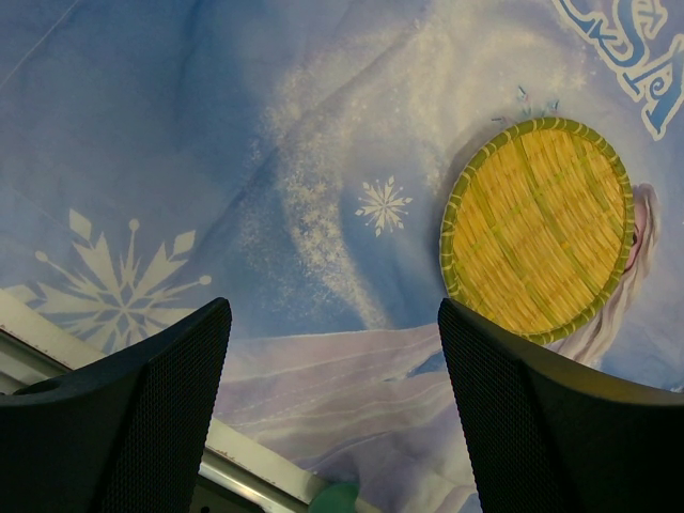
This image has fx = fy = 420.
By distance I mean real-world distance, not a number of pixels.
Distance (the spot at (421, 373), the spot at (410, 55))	237 mm
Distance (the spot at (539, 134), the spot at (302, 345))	233 mm
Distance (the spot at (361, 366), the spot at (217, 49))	237 mm
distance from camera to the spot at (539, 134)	308 mm
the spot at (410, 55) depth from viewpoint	287 mm
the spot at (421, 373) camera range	333 mm
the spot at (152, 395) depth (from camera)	87 mm
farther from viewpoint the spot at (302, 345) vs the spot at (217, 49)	The spot at (302, 345)
